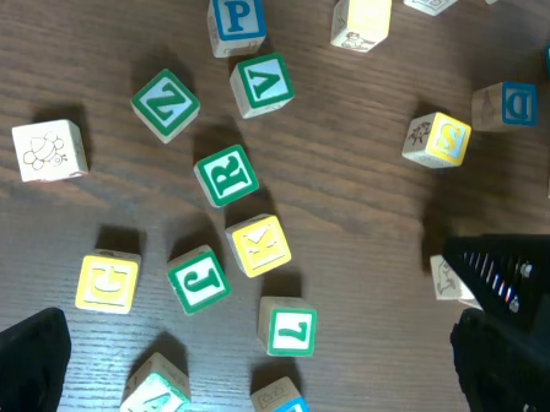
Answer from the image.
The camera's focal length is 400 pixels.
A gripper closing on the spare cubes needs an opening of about 3.2 centimetres.
